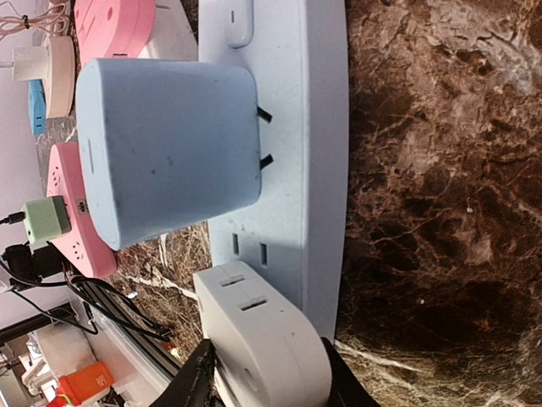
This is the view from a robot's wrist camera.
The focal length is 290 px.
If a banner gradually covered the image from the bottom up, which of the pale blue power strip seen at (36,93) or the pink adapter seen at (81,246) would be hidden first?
the pink adapter

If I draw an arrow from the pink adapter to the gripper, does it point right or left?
right

